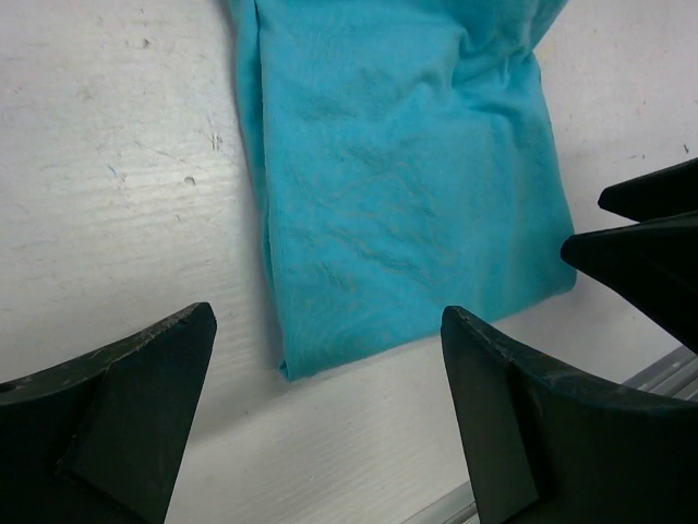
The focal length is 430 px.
Looking at this photo, what's the depth of point (16, 86)? Round it. Tell me briefly.
0.15 metres from the camera.
Let me check the distance from point (577, 412) to point (512, 145). Round it. Tell me briefly.
Just about 0.20 metres.
Tell me: point (677, 409) or point (142, 114), which is nearer the camera? Tell me briefly.
Point (677, 409) is in front.
